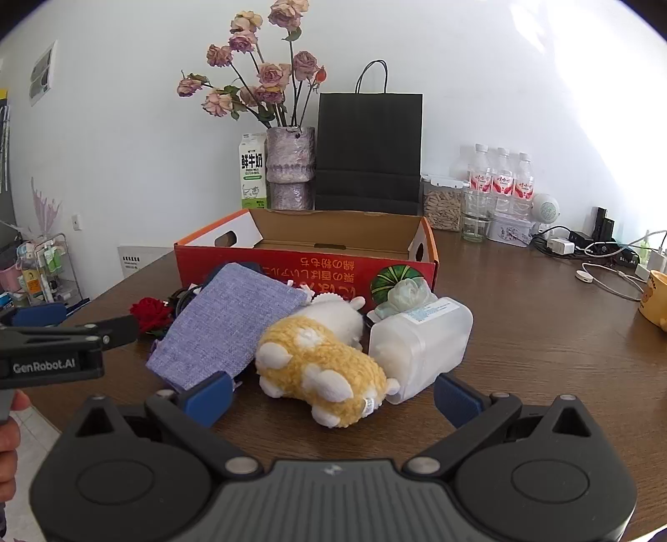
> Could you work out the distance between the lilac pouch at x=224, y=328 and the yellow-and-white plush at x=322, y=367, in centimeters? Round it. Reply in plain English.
The direct distance between the lilac pouch at x=224, y=328 and the yellow-and-white plush at x=322, y=367 works out to 11 cm.
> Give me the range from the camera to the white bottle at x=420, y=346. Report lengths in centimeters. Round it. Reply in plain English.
The estimated depth of the white bottle at x=420, y=346 from the camera is 21 cm.
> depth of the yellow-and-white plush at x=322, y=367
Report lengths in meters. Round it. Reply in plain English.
Measured from the camera, the yellow-and-white plush at x=322, y=367 is 0.21 m away.
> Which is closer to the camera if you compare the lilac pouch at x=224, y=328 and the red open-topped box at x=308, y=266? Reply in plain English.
In the comparison between the lilac pouch at x=224, y=328 and the red open-topped box at x=308, y=266, the closer to the camera is the lilac pouch.
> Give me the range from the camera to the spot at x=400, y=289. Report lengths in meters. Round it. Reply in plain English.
Measured from the camera, the spot at x=400, y=289 is 0.29 m away.
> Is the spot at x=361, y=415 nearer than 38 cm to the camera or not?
yes
